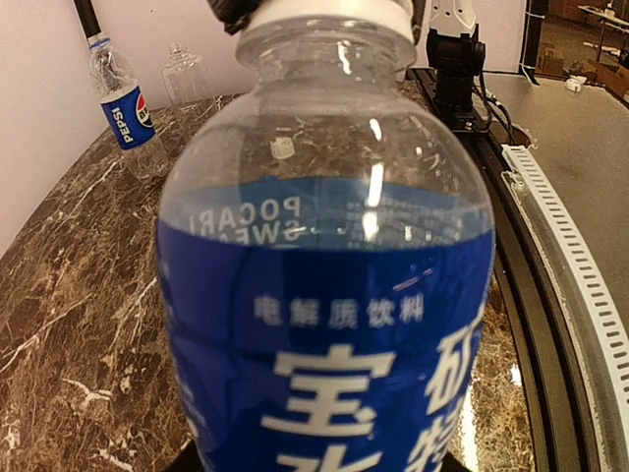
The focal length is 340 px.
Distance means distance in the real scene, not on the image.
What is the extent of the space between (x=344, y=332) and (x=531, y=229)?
0.349m

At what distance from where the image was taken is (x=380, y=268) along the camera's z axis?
4.8 centimetres

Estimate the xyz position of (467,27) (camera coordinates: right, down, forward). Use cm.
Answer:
(21.8, -28.4, 36.0)

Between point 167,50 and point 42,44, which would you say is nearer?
point 42,44

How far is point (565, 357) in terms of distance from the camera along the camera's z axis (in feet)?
0.689

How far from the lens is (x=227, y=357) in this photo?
1.99 inches

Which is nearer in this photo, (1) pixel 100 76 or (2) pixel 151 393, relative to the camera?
(2) pixel 151 393

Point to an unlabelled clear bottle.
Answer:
[188, 78]

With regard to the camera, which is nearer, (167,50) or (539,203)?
(539,203)

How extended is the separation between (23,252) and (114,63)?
0.324 meters

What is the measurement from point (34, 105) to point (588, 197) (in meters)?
0.949

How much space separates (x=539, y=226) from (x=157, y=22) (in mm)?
831

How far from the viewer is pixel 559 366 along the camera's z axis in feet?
0.677

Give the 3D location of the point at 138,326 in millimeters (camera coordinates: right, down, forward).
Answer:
(-163, 87, 291)

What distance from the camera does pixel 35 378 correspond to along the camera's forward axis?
0.254 metres

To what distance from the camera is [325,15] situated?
6.1cm

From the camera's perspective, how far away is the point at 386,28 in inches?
2.40

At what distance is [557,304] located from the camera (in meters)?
0.245
